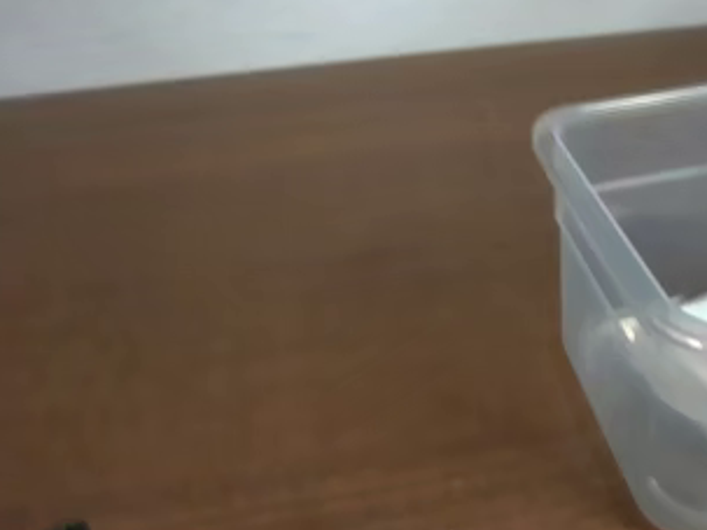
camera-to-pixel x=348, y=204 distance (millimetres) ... 425
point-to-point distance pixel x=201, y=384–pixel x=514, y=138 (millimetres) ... 244
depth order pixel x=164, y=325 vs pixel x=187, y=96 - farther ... pixel x=187, y=96
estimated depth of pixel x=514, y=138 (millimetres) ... 459
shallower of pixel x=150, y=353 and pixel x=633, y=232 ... pixel x=633, y=232
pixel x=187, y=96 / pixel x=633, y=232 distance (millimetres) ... 376
